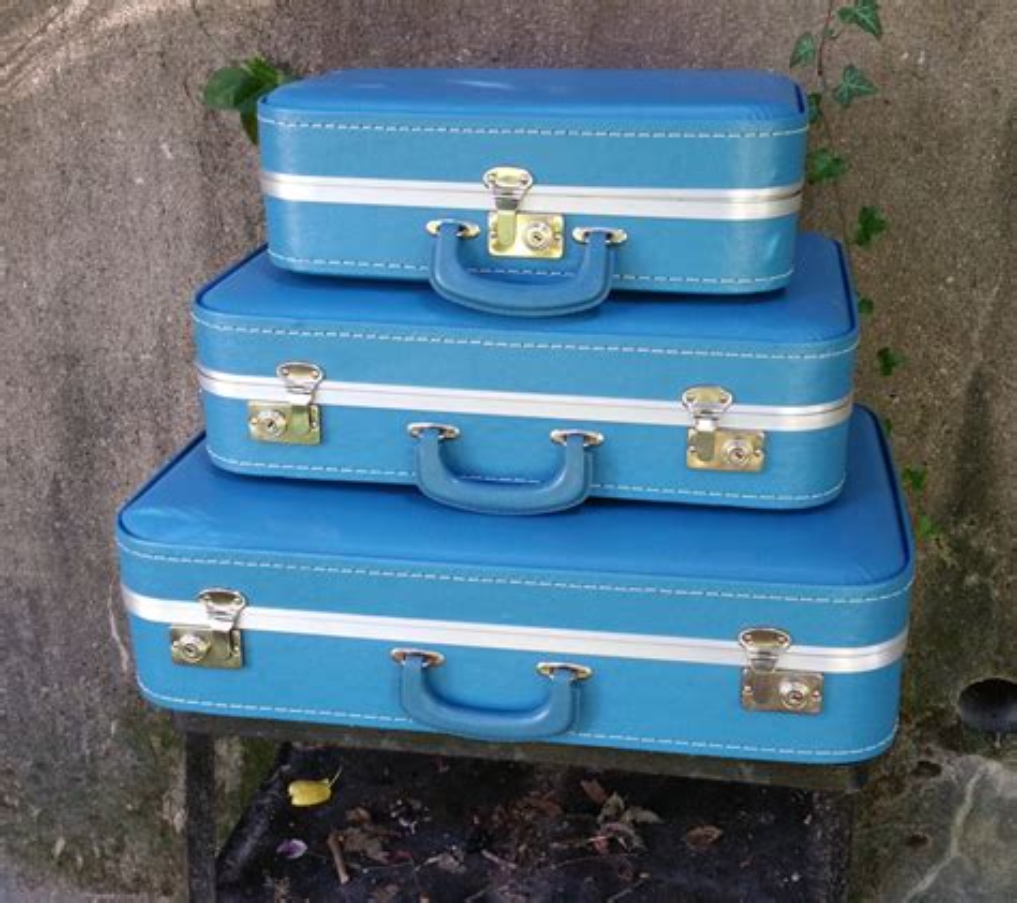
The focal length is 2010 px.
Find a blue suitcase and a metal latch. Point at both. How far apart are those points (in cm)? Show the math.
Blue suitcase: at (524, 616), depth ≈ 137.1 cm
Metal latch: at (516, 221), depth ≈ 139.7 cm
Gap across the image ≈ 27.2 cm
Depth gap = 139.7 - 137.1 = 2.6 cm
Distance = √(gap across the image² + depth gap²) = √(27.2² + 2.6²) = 27.3 cm
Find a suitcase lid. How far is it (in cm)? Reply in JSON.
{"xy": [552, 539], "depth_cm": 138.7}
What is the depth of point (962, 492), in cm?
178.5
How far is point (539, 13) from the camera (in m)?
1.681
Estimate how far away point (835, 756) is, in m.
1.373
